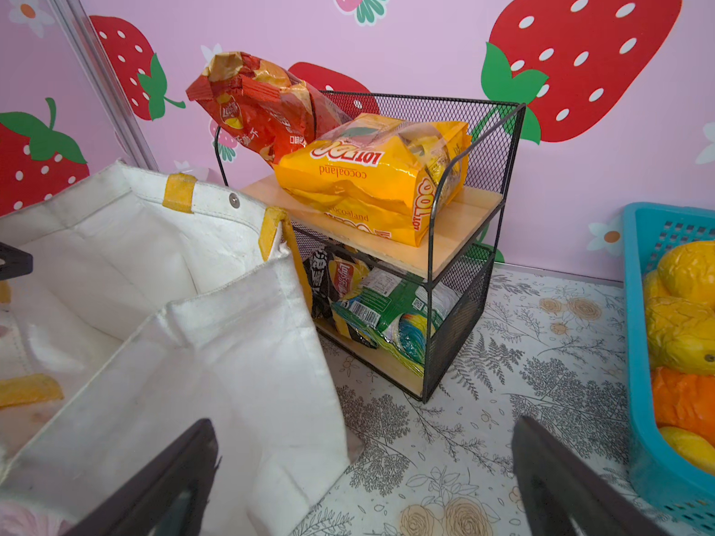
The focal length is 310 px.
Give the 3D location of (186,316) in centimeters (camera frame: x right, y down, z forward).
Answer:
(-8.7, 2.3, 15.9)

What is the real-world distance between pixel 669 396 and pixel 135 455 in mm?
389

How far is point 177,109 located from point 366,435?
66.4 cm

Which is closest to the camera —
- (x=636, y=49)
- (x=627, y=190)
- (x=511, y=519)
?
(x=511, y=519)

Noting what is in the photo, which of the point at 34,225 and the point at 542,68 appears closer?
the point at 34,225

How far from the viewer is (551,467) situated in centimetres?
7.5

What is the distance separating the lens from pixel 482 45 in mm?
375

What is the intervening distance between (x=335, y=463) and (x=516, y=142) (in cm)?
33.1

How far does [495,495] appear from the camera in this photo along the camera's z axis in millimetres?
270

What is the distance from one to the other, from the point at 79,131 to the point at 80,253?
0.494 m

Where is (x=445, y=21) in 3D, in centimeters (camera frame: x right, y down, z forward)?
(11.1, -29.0, 37.7)

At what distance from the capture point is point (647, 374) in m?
0.225

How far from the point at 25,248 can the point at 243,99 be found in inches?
8.91

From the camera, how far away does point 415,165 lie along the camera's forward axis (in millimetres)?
227

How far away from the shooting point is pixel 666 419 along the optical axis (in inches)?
10.05

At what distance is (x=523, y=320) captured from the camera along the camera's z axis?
0.406 metres

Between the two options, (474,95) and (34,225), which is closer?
(34,225)

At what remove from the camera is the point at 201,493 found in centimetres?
8.8

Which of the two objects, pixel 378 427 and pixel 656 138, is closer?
pixel 378 427

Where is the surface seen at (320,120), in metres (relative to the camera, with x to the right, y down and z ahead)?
(-0.042, -0.157, 0.346)

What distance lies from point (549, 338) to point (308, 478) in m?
0.318

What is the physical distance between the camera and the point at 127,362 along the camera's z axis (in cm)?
14.5

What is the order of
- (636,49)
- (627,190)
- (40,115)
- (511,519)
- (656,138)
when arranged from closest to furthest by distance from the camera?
(511,519)
(636,49)
(656,138)
(627,190)
(40,115)
